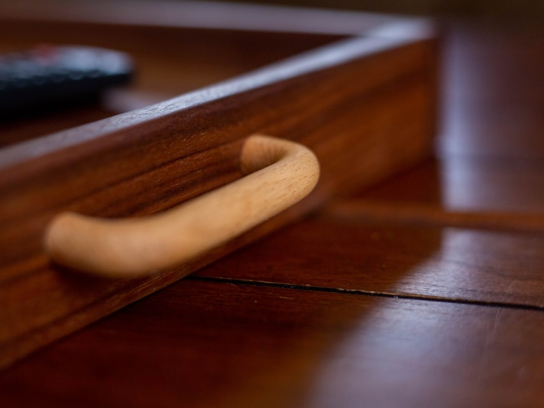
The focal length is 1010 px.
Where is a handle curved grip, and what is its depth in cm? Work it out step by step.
Location: (188, 217)
Endpoints: (60, 263), (318, 166)
Size in the image = sqrt((318 - 60)^2 + (263 - 166)^2) = 276 px
Real size: about 9.0 cm
Distance = focal length * real size / size in the image = 1010 * 9.0 / 276 = 32.9 cm
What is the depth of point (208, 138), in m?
0.397
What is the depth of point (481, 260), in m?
0.429
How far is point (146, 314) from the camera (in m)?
0.374
